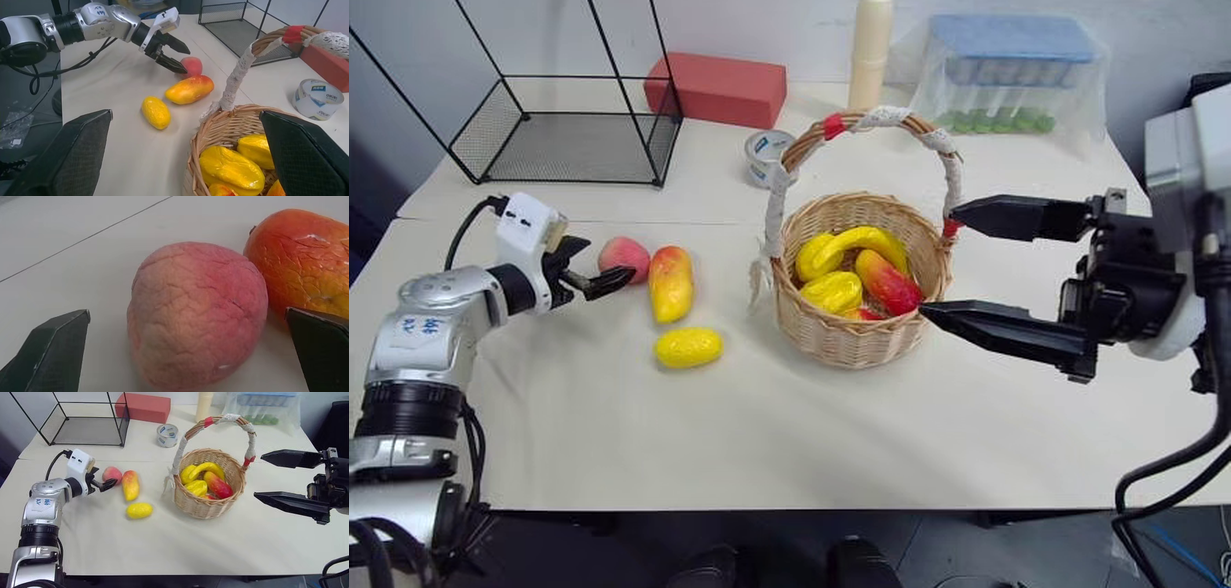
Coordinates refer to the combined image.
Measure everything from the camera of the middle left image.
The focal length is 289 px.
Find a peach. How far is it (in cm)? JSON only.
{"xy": [195, 315], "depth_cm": 9.2}
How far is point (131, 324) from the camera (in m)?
0.111
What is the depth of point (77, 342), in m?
0.087
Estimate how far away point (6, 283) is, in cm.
18.0
